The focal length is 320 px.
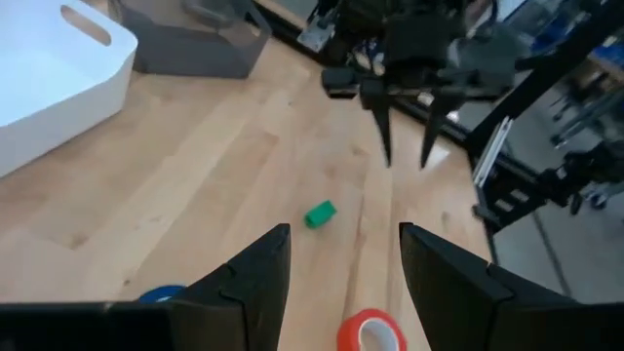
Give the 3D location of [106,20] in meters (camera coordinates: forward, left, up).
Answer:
(0.312, 0.207, 0.157)

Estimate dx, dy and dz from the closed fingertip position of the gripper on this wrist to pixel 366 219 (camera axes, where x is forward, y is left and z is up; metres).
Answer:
(0.305, -0.057, -0.035)

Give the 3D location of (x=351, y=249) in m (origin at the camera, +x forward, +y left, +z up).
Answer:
(0.371, -0.043, -0.083)

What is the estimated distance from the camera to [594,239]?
2.89 metres

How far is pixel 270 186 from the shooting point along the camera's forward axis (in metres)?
0.38

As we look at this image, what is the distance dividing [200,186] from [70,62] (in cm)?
20.5

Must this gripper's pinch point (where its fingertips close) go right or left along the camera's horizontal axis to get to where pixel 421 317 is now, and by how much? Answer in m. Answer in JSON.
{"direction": "right", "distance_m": 0.020}

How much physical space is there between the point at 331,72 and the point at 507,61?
16.2cm

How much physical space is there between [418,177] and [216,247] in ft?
1.20

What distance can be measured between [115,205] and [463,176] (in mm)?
577

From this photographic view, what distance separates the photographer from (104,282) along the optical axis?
0.24 meters

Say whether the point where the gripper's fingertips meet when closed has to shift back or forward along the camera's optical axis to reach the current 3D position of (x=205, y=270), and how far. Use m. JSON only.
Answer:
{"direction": "forward", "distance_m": 0.170}

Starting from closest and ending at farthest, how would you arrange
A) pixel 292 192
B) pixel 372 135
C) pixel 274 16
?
pixel 292 192
pixel 372 135
pixel 274 16

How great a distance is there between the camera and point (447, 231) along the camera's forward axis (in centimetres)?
47.8

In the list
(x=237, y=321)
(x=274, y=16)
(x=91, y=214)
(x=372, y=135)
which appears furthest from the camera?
(x=274, y=16)

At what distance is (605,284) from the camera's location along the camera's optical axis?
2.44m

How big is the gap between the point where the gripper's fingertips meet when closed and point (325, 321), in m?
0.22

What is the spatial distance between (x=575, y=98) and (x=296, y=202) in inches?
204.04

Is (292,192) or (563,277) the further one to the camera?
(563,277)

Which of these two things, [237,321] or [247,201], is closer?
[237,321]

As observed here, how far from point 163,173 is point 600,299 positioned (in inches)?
121.03

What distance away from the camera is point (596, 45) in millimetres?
519

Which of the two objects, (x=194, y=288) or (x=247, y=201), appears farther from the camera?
(x=247, y=201)

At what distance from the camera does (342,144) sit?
0.50 metres

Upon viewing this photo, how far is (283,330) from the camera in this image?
27.7cm

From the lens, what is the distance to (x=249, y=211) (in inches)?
13.46

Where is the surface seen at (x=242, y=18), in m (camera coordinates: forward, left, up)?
(0.530, 0.122, 0.271)
